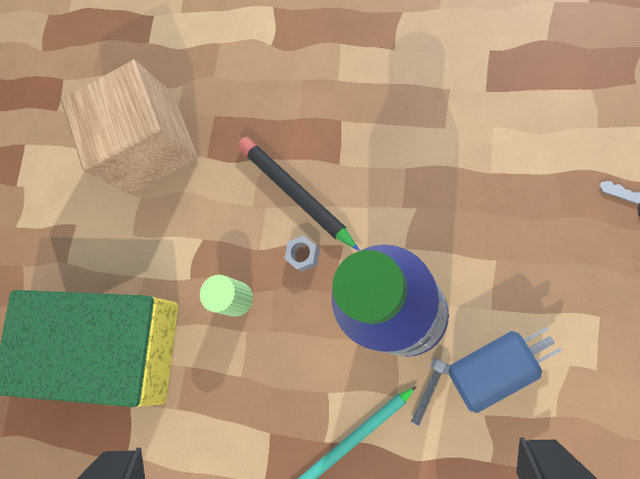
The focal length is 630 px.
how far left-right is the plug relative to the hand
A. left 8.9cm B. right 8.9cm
B
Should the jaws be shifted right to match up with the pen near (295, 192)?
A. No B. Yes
A
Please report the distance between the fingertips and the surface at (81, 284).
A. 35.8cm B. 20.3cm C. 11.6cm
A
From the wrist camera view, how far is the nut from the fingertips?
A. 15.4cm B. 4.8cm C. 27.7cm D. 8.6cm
C
